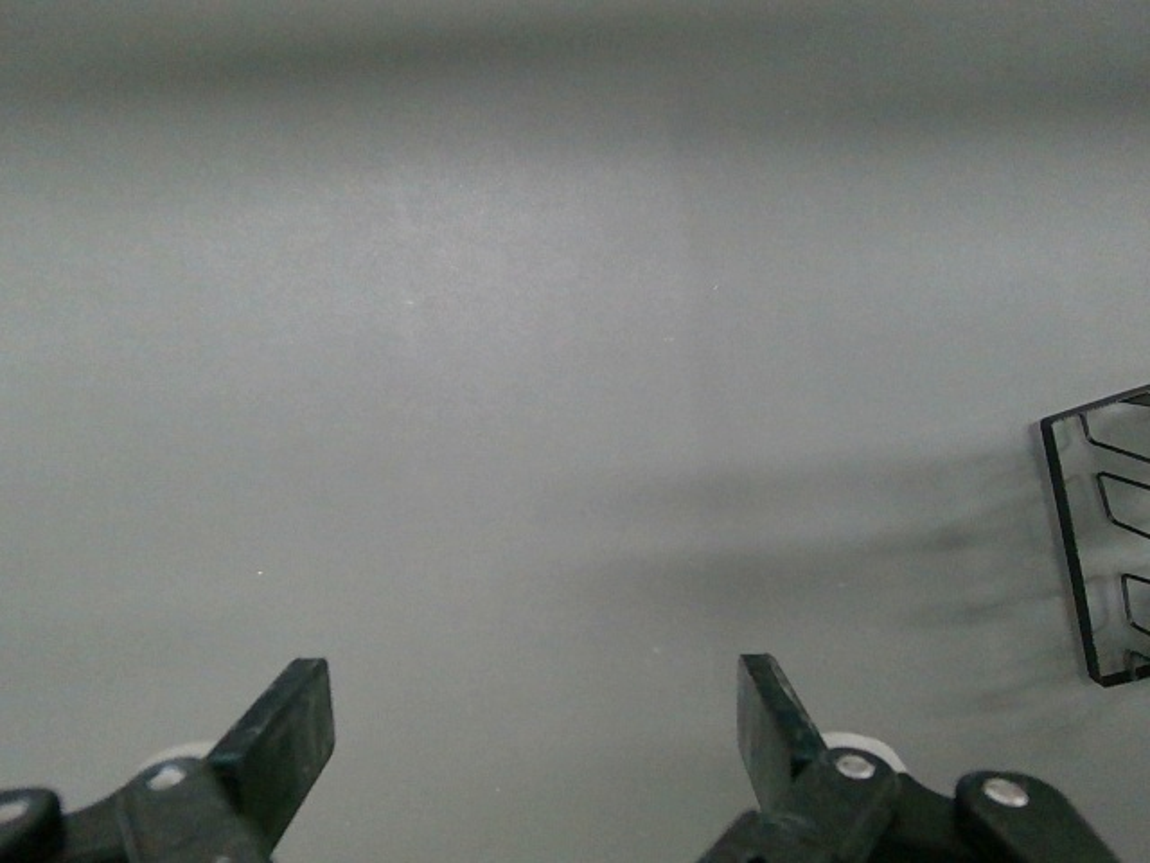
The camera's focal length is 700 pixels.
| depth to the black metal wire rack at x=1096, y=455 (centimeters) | 53.6 |
